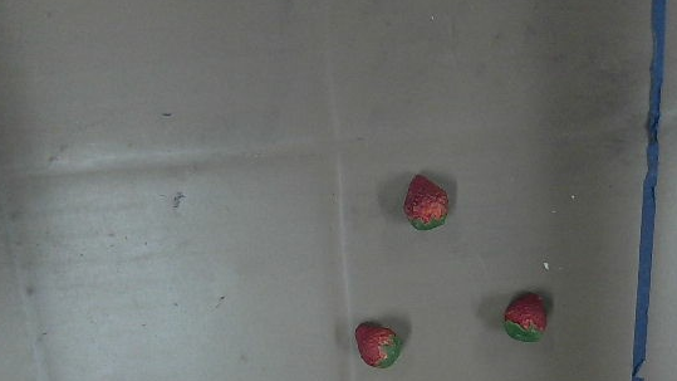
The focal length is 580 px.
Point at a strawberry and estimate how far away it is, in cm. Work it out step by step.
Location: (426, 199)
Endpoints: (419, 230), (433, 182)
Apparent span = sqrt((433 - 419)^2 + (230 - 182)^2) = 50 px
Actual span ≈ 3.5 cm
Depth = focal length * actual span / apparent span = 580 * 3.5 / 50 = 40.6 cm
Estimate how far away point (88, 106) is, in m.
0.416
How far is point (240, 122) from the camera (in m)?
0.419
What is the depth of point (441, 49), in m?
0.408
